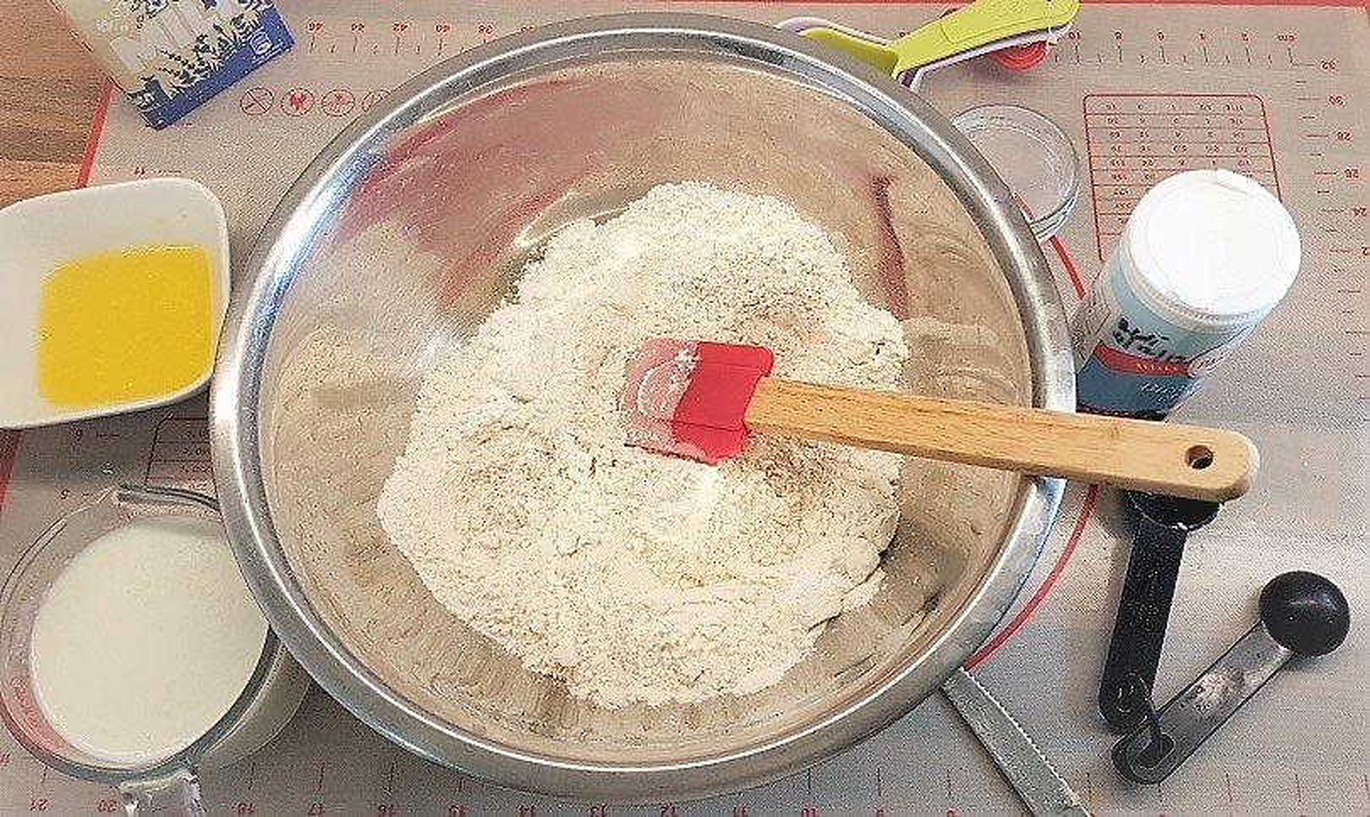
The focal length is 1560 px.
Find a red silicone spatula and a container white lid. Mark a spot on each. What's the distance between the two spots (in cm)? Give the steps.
Red silicone spatula: pixel (914, 425), depth ≈ 50.8 cm
Container white lid: pixel (1210, 249), depth ≈ 51.7 cm
Offset in the image plane ≈ 11.5 cm
Depth offset = 51.7 − 50.8 = 0.9 cm
Straight-line distance = √(offset in the image plane² + depth offset²) = √(11.5² + 0.9²) = 11.5 cm
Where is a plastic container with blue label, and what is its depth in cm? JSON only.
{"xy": [1181, 291], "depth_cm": 51.0}
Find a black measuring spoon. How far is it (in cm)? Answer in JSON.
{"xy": [1147, 603], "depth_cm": 57.4}
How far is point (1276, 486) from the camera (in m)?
0.616
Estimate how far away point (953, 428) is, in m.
0.500
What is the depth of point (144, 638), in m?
0.587
